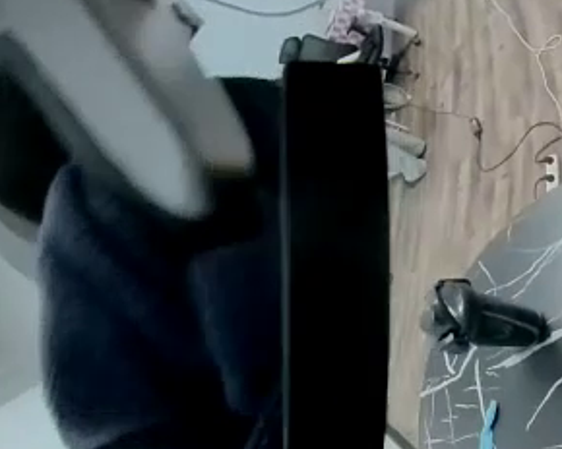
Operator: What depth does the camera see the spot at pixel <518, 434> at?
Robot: Close to 28.1 centimetres.
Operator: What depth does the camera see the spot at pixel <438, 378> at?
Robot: Close to 50.3 centimetres.
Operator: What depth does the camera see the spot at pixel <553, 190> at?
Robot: Close to 36.3 centimetres.
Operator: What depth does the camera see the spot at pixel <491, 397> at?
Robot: Close to 36.0 centimetres.
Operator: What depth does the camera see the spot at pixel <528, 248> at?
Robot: Close to 38.7 centimetres.
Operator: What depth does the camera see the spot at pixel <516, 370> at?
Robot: Close to 33.4 centimetres.
